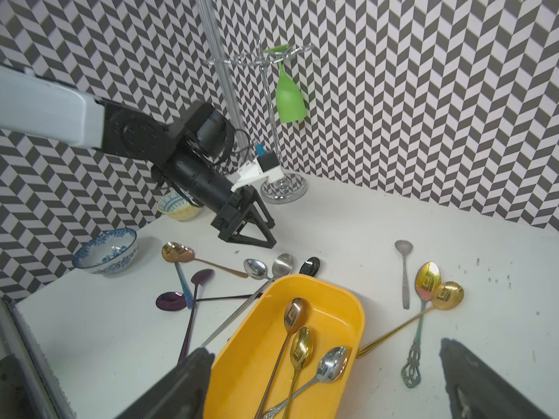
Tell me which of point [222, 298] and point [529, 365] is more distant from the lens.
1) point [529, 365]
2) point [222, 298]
2
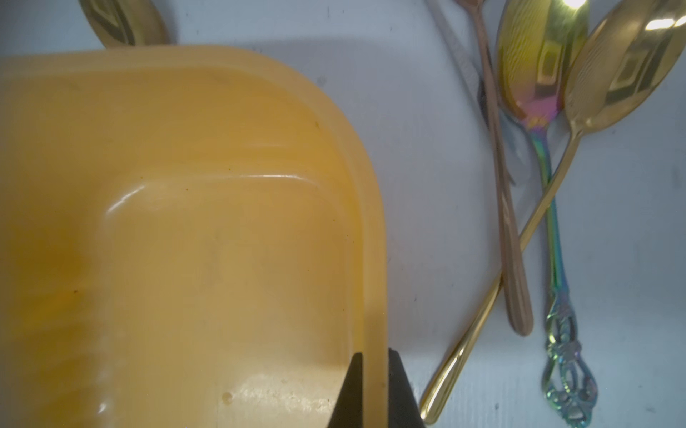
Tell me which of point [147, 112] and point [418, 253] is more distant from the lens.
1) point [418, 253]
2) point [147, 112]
1
